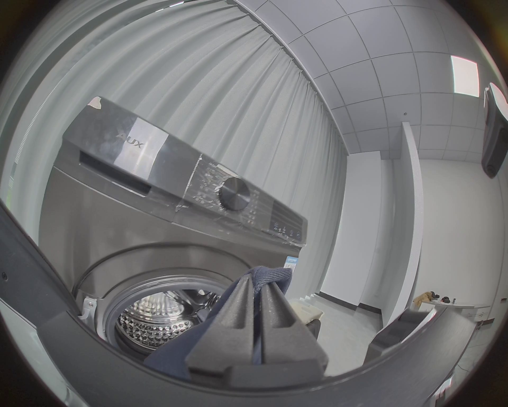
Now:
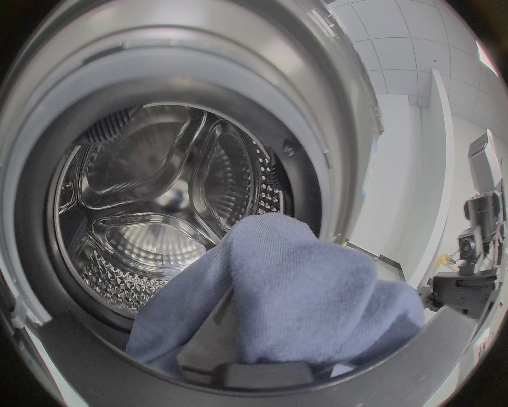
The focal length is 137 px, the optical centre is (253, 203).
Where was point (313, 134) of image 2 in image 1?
[224, 287]
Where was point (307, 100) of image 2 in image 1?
[222, 274]
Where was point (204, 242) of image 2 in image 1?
[183, 304]
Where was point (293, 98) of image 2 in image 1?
[214, 278]
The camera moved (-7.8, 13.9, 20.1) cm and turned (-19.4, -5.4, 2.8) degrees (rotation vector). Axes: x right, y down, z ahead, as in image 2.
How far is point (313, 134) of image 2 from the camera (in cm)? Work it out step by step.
Same point in image 1: (224, 287)
Lens distortion: too large to triangulate
Estimated depth ~ 10.1 cm
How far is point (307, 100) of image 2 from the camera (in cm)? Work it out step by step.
Same point in image 1: (222, 274)
Lens distortion: too large to triangulate
Estimated depth ~ 9.3 cm
